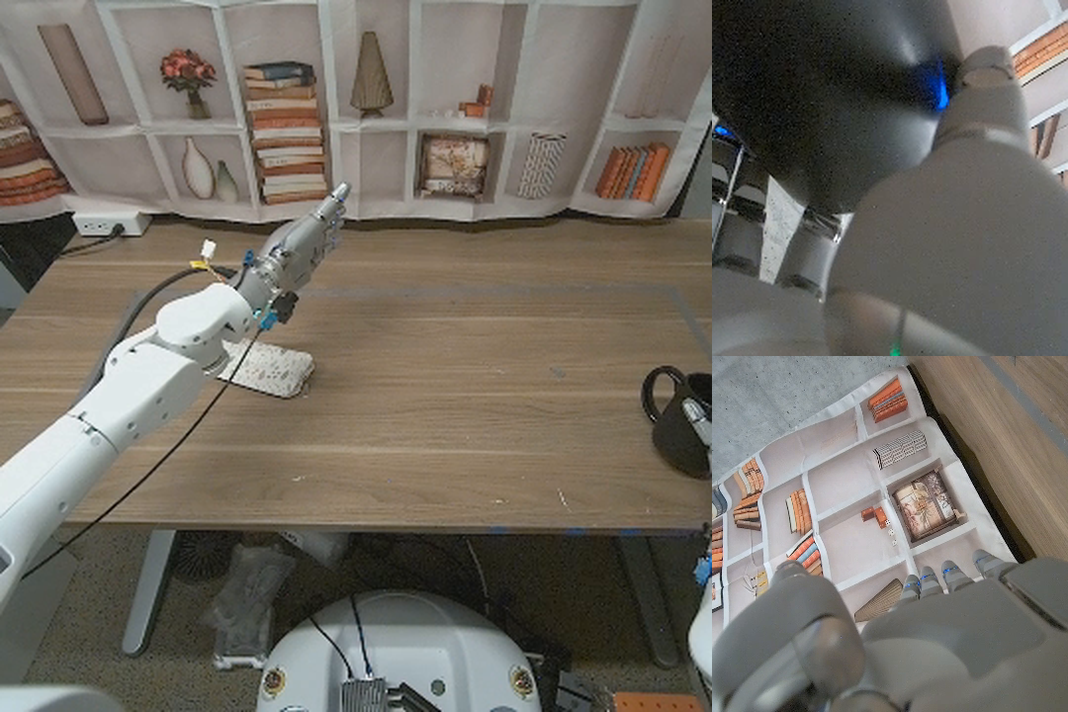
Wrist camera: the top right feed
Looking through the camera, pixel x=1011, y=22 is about 71.3 centimetres away.
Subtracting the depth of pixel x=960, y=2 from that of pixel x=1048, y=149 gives 19.9 centimetres.
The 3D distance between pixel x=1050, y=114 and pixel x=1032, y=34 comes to 16.9 centimetres.
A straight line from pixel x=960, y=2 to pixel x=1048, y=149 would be 36.4 centimetres long.
